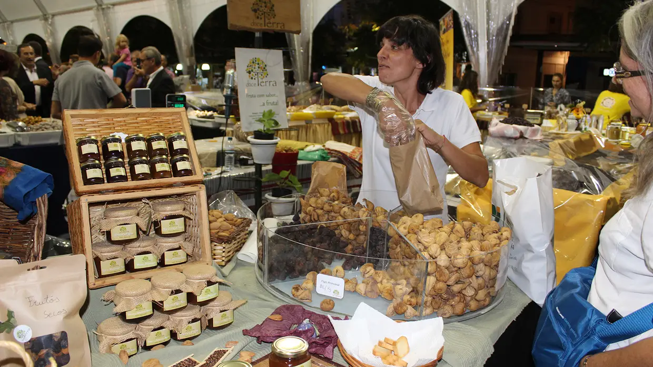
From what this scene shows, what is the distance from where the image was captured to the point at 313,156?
12.6 ft

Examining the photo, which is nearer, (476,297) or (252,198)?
(476,297)

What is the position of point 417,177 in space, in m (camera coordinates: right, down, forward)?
(0.31, -0.02, 1.58)

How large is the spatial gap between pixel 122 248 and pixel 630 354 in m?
1.38

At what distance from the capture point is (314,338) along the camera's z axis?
3.67ft

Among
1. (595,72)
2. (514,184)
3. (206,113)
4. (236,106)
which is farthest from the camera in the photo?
(595,72)

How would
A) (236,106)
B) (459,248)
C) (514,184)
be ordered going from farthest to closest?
1. (236,106)
2. (514,184)
3. (459,248)

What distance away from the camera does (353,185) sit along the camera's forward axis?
3.60 m

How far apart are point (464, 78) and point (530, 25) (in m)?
4.23

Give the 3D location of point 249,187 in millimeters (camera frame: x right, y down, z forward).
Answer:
(-568, 31, 3406)

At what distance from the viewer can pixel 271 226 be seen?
1.55m

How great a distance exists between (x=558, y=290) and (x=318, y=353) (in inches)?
25.5

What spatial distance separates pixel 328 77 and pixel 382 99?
1.54ft

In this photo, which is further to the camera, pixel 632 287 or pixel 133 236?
pixel 133 236

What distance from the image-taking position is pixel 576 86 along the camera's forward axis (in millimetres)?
9469

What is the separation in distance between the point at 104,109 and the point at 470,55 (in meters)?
6.55

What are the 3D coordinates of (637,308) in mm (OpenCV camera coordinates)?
(684, 275, 1019)

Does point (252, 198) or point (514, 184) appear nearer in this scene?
point (514, 184)

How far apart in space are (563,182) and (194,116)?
485 cm

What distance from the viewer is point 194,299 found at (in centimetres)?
120

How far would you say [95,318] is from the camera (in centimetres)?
130

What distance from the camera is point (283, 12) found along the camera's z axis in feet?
8.91

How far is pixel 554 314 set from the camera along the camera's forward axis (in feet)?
3.77
